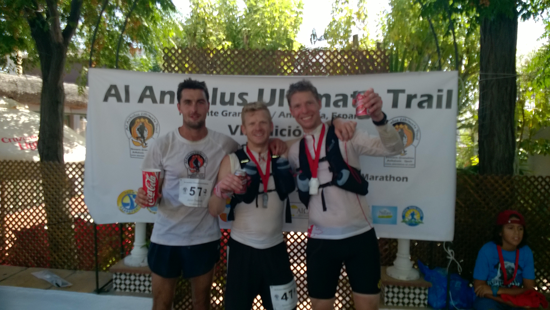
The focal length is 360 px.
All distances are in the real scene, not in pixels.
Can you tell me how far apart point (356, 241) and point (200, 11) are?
19707 millimetres

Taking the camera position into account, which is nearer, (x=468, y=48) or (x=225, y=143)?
(x=225, y=143)

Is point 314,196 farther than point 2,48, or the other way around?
point 2,48

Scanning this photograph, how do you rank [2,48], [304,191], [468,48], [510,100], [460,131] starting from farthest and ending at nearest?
[460,131] → [468,48] → [2,48] → [510,100] → [304,191]

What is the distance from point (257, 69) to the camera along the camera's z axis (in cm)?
374

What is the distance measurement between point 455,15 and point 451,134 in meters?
3.70

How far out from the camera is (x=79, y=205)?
4348 mm

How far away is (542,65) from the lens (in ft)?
23.2

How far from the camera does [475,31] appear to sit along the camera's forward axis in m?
6.59

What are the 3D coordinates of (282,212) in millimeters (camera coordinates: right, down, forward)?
(56, 424, 2678)

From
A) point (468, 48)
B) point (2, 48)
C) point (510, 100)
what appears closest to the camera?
point (510, 100)

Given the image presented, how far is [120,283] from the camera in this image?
148 inches

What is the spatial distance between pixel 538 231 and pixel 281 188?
2867 millimetres

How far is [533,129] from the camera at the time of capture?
7402 millimetres

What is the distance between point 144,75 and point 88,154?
946 millimetres

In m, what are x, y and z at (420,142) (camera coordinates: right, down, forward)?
(1.28, -0.11, 3.20)

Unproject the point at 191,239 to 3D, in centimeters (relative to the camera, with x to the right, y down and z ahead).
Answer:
(-65, 65, 283)

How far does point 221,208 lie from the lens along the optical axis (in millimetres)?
2596

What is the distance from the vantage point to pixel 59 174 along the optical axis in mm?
4211

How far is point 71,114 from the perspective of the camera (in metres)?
17.3

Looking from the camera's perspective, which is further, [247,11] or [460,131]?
[247,11]

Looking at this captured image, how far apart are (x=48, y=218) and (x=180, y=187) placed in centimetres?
277

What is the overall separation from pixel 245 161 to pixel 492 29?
3.18 metres
